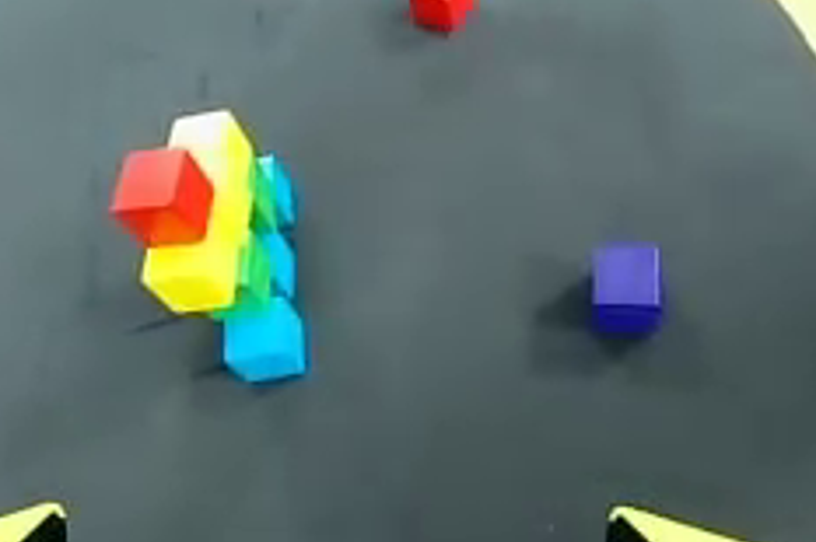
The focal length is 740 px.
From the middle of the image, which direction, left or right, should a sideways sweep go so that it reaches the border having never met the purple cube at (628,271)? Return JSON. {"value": "left"}
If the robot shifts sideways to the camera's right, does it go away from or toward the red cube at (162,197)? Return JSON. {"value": "away from"}
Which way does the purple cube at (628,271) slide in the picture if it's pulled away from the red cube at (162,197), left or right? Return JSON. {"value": "right"}
